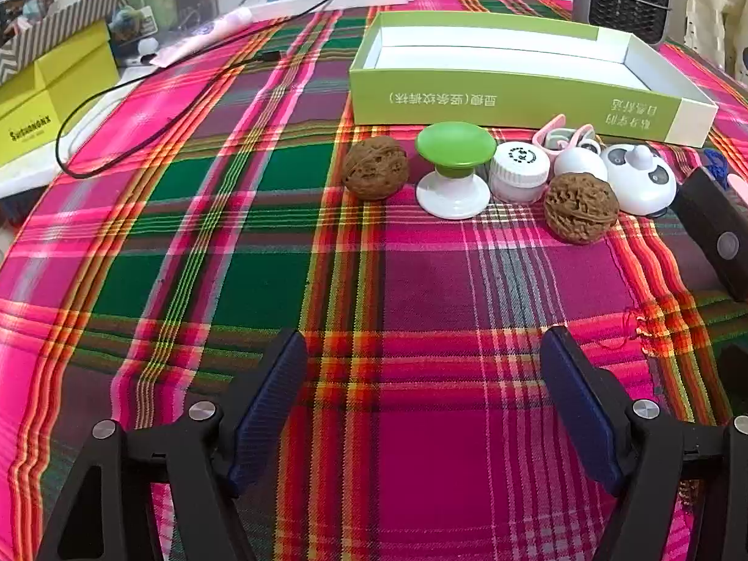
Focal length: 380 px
- If the white jar were slid straight up to the top edge of the photo, would it still be in the left half?
- No
- Should a gripper that must stay clear of the panda-shaped gadget avoid moving left from the white jar, as seen by the camera?
- No
- Looking through the back of a transparency of this image, is the green-topped white knob on the right or left of the panda-shaped gadget?
- Right
